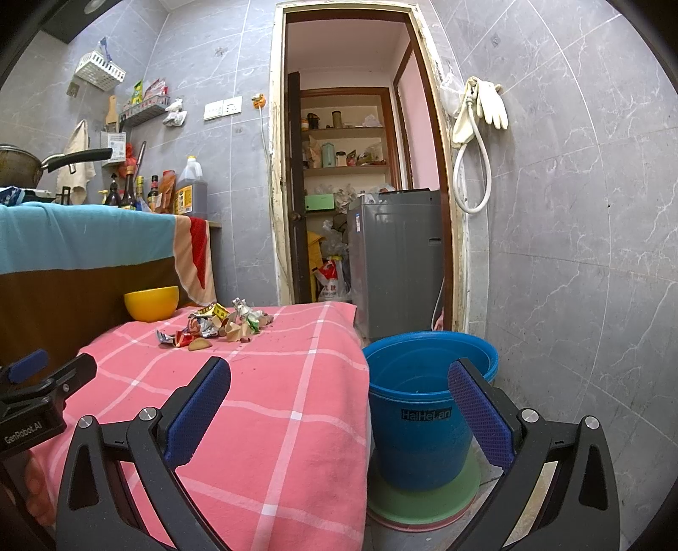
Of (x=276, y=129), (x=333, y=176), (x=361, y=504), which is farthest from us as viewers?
(x=333, y=176)

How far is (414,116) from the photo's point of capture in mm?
1578

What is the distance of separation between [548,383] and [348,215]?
4.767 feet

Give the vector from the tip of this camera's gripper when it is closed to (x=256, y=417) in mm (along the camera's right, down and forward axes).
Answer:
(-71, 82, 70)

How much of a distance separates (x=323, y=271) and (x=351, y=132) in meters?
1.29

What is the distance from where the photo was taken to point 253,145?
0.86 meters

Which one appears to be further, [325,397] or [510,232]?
[510,232]

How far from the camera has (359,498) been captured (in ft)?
0.51

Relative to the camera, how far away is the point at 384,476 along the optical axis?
1.430ft

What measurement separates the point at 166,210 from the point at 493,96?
120.2 cm

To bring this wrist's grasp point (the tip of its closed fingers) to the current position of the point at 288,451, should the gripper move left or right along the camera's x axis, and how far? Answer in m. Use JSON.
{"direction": "left", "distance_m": 0.038}

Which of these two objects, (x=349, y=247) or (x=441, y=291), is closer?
(x=441, y=291)

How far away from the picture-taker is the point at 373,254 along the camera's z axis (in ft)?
4.29

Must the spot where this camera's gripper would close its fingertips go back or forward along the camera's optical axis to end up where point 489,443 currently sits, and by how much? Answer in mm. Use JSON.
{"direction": "back", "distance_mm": 64}

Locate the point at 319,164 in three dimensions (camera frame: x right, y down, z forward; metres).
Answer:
(-0.150, -1.017, 2.090)

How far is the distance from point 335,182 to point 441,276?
1.30m

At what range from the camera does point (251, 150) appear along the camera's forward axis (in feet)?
2.85

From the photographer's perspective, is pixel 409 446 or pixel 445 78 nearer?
pixel 409 446

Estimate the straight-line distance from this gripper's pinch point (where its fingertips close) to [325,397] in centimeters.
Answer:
13.2

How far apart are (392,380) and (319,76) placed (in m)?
2.51

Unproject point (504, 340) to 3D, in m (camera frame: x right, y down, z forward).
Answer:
(0.645, 0.222, 0.837)

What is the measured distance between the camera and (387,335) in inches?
54.75

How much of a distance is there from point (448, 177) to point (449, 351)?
749 mm

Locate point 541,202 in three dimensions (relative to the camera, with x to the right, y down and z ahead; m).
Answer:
(0.616, -0.240, 0.577)

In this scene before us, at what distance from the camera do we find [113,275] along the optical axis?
15.13 inches

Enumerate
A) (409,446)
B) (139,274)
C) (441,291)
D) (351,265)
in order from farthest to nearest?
(351,265) → (441,291) → (139,274) → (409,446)

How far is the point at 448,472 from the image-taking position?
1.220 feet
